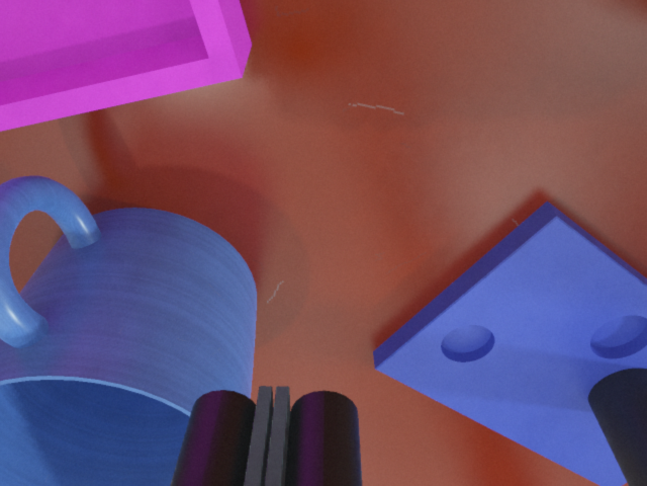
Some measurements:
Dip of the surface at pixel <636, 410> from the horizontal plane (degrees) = 90
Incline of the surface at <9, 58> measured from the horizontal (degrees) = 0
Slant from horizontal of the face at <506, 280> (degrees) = 0
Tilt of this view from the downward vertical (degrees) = 36
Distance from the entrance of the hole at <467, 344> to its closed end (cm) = 0.5
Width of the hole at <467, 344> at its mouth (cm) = 2.2
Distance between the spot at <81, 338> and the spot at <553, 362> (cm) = 18.5
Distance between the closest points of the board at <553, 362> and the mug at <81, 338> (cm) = 5.4
